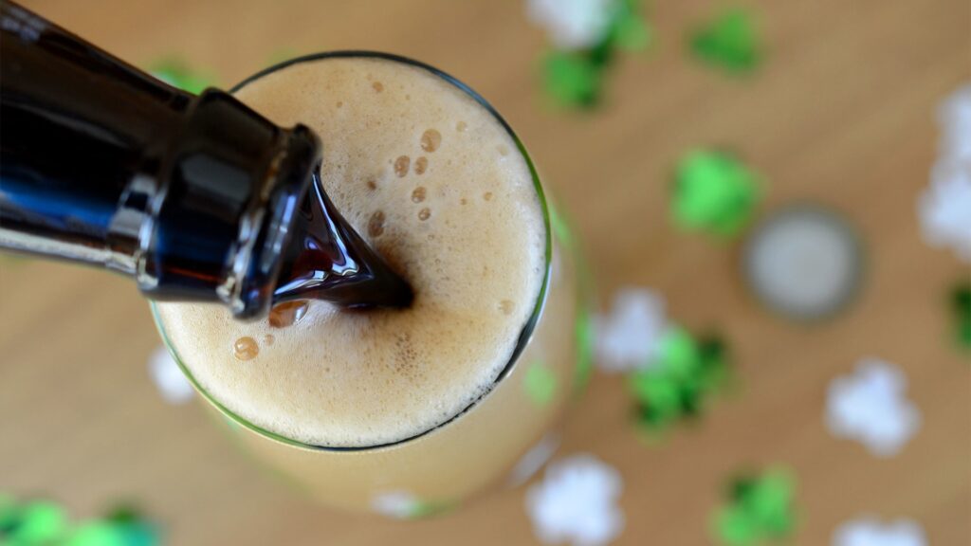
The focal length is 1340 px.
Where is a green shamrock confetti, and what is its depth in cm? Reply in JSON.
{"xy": [678, 380], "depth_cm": 31.9}
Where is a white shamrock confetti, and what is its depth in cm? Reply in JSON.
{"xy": [872, 407], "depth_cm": 31.9}
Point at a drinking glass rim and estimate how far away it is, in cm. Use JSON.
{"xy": [525, 326], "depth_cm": 22.5}
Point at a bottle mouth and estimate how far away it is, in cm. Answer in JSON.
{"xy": [270, 224], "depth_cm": 17.0}
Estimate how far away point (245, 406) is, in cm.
22.4
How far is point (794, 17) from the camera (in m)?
0.328
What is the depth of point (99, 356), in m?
0.328
